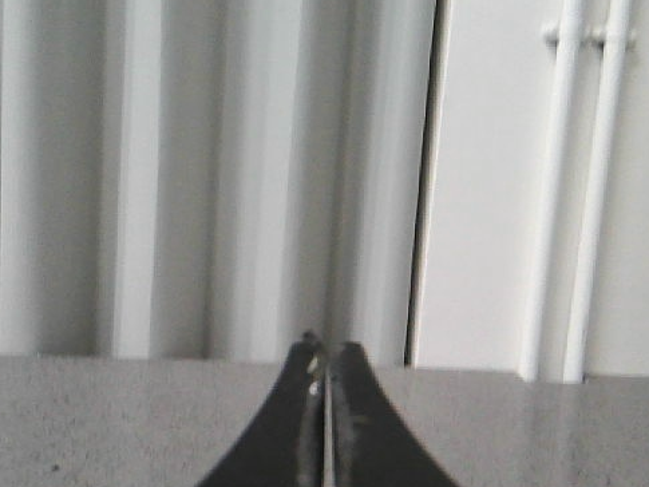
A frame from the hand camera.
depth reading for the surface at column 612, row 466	0.524 m
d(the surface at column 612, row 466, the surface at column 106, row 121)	0.560 m
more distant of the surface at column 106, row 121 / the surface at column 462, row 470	the surface at column 106, row 121
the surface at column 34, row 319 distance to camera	0.680 m
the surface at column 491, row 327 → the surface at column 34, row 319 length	0.477 m
